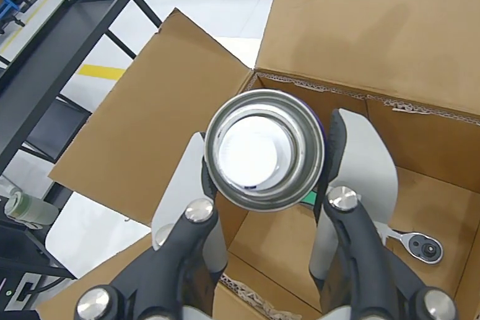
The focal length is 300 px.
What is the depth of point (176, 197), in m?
0.094
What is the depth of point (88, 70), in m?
2.154
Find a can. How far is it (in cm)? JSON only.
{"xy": [262, 140], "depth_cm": 9.1}
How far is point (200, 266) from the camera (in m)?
0.079
